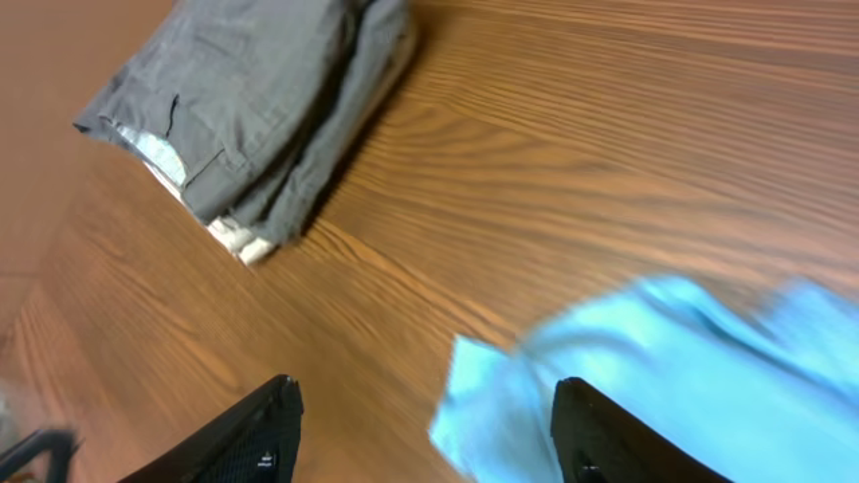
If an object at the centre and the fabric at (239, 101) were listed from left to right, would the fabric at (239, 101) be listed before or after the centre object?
before
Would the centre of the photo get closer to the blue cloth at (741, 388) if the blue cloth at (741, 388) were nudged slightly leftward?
yes
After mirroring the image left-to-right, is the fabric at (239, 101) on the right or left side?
right
